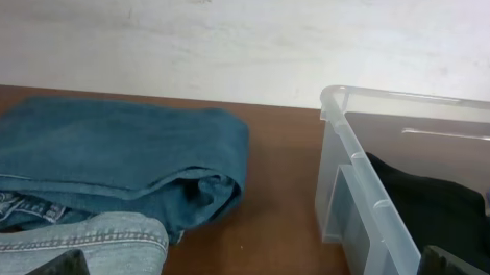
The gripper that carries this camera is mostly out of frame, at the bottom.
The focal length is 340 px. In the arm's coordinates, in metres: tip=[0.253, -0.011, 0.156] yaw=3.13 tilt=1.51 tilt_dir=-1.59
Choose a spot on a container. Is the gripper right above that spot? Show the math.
Container: pixel (469, 142)
Going straight down, the gripper lands: below the image
Offset right in the image ~ 0.247 m
Offset up in the image ~ 0.263 m
Image right, in the arm's axes = (cos(yaw), sin(yaw)) = (cos(3.13), sin(3.13)) = (-1.000, 0.012)
Image up, in the arm's axes = (-sin(yaw), cos(yaw)) = (-0.012, -1.000)
Move = offset right * image right + offset up * image up = 0.247 * (-1.000, 0.012) + 0.263 * (-0.012, -1.000) = (-0.250, -0.260) m
Target = tip + move = (0.253, -0.011) + (-0.250, -0.260) = (0.003, -0.271) m
Length of the move = sqrt((-0.250)**2 + (-0.260)**2) = 0.361 m
Lined up (within 0.02 m)? 0.361 >= 0.02, so no
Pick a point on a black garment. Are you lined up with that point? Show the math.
Black garment: pixel (439, 206)
Going straight down, the gripper lands: below the image
Offset right in the image ~ 0.198 m
Offset up in the image ~ 0.197 m
Image right, in the arm's axes = (cos(yaw), sin(yaw)) = (cos(3.13), sin(3.13)) = (-1.000, 0.012)
Image up, in the arm's axes = (-sin(yaw), cos(yaw)) = (-0.012, -1.000)
Move = offset right * image right + offset up * image up = 0.198 * (-1.000, 0.012) + 0.197 * (-0.012, -1.000) = (-0.200, -0.195) m
Target = tip + move = (0.253, -0.011) + (-0.200, -0.195) = (0.053, -0.206) m
Length of the move = sqrt((-0.200)**2 + (-0.195)**2) = 0.279 m
Lined up (within 0.02 m)? 0.279 >= 0.02, so no
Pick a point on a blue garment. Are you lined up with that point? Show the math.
Blue garment: pixel (92, 156)
Going straight down, the gripper lands: below the image
Offset right in the image ~ -0.152 m
Offset up in the image ~ 0.221 m
Image right, in the arm's axes = (cos(yaw), sin(yaw)) = (cos(3.13), sin(3.13)) = (-1.000, 0.012)
Image up, in the arm's axes = (-sin(yaw), cos(yaw)) = (-0.012, -1.000)
Move = offset right * image right + offset up * image up = -0.152 * (-1.000, 0.012) + 0.221 * (-0.012, -1.000) = (0.149, -0.223) m
Target = tip + move = (0.253, -0.011) + (0.149, -0.223) = (0.402, -0.234) m
Length of the move = sqrt(0.149**2 + (-0.223)**2) = 0.268 m
Lined up (within 0.02 m)? 0.268 >= 0.02, so no
